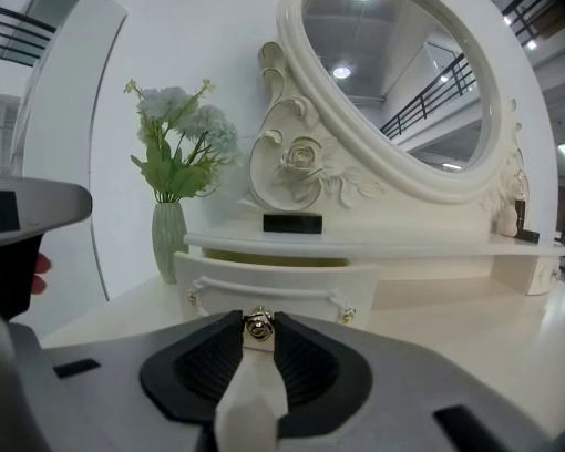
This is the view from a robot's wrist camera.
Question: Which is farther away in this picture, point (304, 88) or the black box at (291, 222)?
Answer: point (304, 88)

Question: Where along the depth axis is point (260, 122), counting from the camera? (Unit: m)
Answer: 0.262 metres

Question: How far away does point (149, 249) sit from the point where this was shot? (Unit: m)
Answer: 0.346 metres

